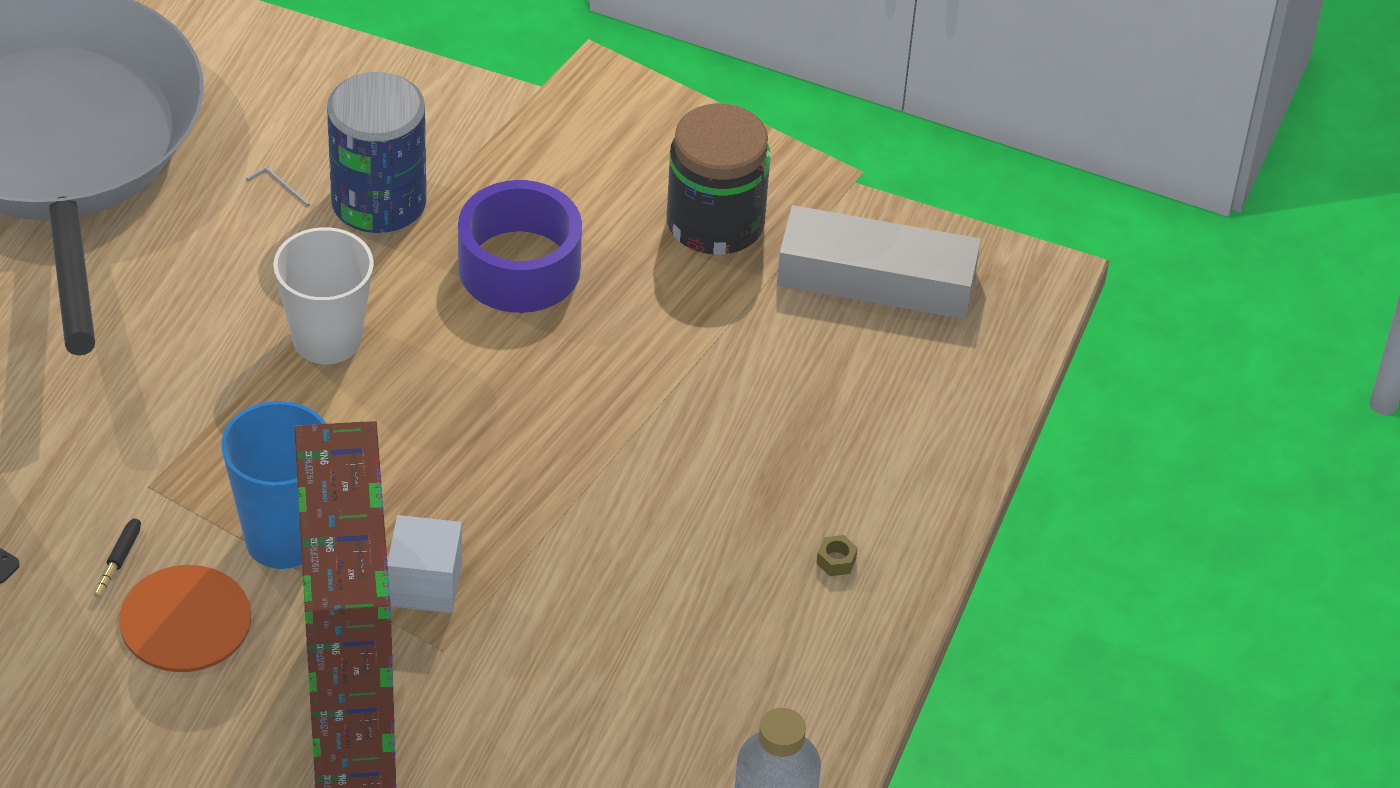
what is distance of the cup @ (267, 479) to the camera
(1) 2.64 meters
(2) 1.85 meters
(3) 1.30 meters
(1) 2.64 meters
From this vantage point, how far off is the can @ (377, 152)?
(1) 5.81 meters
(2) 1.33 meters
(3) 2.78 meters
(3) 2.78 meters
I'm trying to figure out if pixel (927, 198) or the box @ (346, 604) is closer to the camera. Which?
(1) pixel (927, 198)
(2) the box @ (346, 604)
(2) the box @ (346, 604)
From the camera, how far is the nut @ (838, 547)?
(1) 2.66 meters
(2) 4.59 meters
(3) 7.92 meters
(1) 2.66 meters
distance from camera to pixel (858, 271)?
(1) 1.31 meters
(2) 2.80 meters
(2) 2.80 meters
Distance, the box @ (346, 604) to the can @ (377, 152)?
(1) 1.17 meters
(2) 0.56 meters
(2) 0.56 meters
